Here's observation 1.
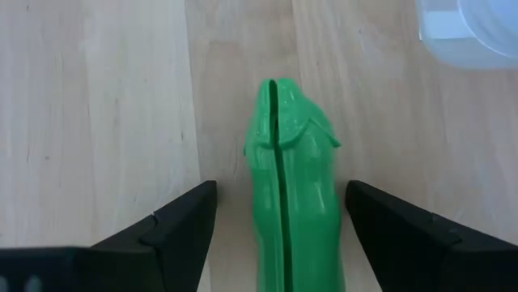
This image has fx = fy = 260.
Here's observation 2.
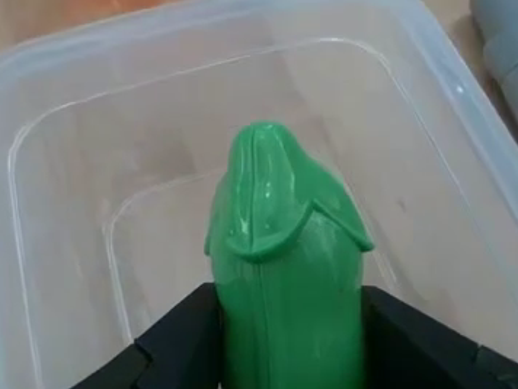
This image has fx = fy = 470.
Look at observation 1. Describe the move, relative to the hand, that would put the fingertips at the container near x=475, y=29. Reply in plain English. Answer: To get to the container near x=475, y=29: 75 mm to the right, 64 mm up and 17 mm forward.
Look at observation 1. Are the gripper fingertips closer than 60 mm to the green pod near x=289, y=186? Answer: Yes.
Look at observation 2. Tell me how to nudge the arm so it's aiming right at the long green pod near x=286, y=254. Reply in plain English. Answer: Move 4 mm to the left and 21 mm up to align with the long green pod near x=286, y=254.
